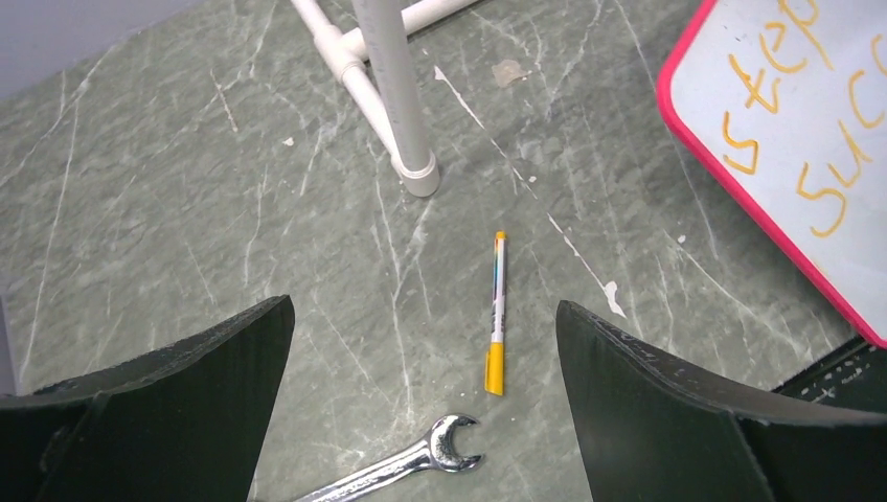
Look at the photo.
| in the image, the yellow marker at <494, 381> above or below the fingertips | Below. |
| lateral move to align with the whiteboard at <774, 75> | 21 cm to the right. |
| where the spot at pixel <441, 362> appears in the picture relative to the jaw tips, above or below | Below. |
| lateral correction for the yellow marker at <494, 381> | Right. |
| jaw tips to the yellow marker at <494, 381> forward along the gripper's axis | 7 cm. |
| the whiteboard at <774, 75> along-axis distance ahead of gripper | 19 cm. |
